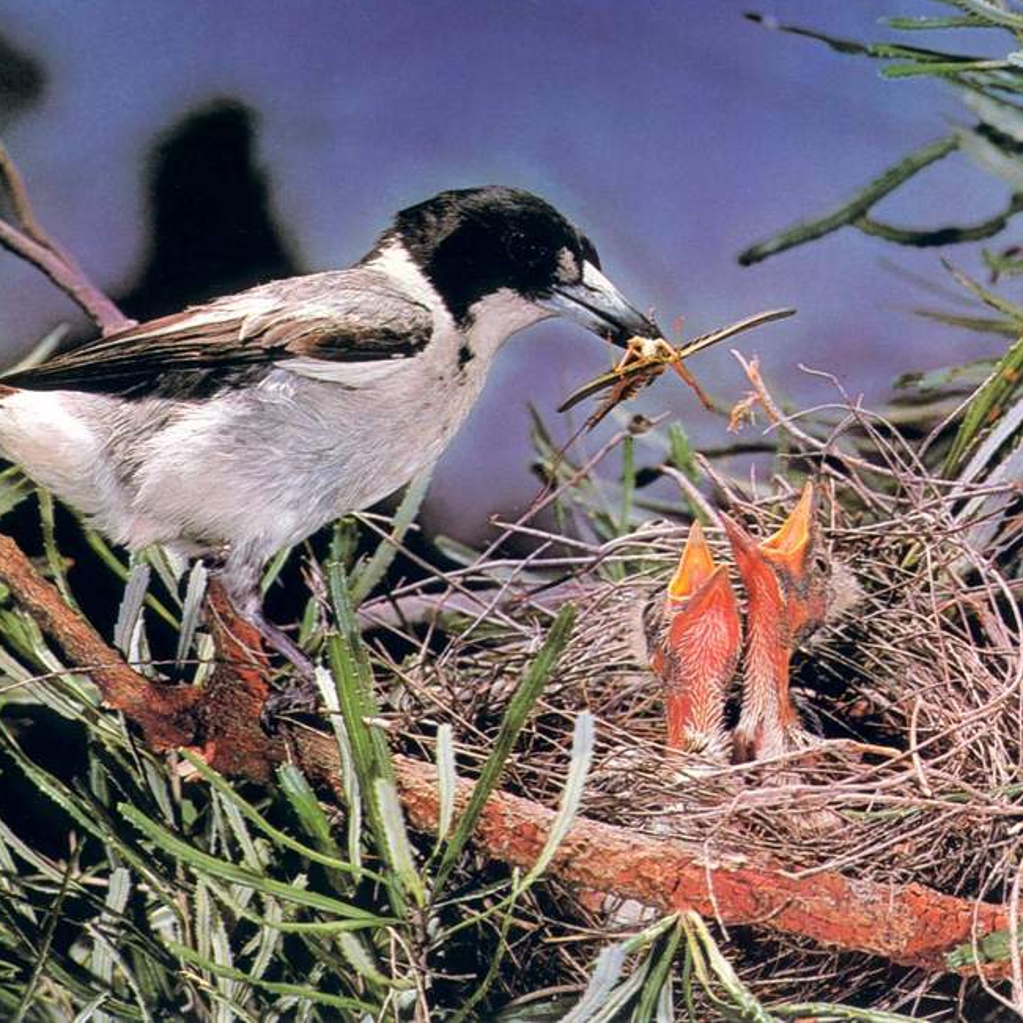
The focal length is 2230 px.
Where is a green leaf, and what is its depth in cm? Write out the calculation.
Location: (505, 740)
Edges: (436, 891), (568, 605)
Span in the image = √((568 − 436)² + (891 − 605)²) = 315 px
Physical span ≈ 7.7 cm
Distance from the camera = focal length × physical span / span in the image = 2230 × 7.7 / 315 = 54.5 cm
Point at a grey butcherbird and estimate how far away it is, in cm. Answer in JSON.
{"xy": [280, 389], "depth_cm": 64.2}
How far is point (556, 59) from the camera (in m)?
0.66
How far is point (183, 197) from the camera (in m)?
0.66
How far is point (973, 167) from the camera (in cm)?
68.5
